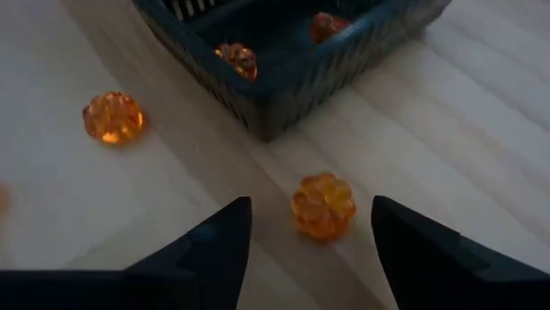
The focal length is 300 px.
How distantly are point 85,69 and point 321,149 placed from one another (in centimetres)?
13.4

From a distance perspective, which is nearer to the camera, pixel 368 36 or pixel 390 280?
pixel 390 280

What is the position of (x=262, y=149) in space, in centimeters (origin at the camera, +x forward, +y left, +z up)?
(13.7, 0.5, 0.3)

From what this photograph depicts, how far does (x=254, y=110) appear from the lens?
100 mm

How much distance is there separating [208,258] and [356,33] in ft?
0.285

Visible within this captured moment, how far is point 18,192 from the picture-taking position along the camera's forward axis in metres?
0.127

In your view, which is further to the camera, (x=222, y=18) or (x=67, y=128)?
(x=222, y=18)

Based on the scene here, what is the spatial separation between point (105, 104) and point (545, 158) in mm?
203

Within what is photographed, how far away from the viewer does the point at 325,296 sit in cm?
10.5

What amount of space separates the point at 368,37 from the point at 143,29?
0.447 feet

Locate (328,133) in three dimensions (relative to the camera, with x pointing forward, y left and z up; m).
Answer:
(0.141, -0.025, 0.010)

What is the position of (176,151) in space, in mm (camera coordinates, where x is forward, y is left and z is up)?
(137, 45, 2)

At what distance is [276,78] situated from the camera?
94mm

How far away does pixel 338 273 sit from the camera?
0.109 meters

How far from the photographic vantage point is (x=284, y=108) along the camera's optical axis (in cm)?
11.0

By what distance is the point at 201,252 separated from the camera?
6.5 centimetres

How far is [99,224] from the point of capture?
4.72 inches

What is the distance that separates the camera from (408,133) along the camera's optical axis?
142 millimetres

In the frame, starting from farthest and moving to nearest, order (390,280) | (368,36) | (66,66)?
(66,66) > (368,36) > (390,280)

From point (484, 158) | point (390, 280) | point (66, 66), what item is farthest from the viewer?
point (66, 66)

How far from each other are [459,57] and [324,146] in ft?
0.340

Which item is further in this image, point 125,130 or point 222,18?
point 222,18
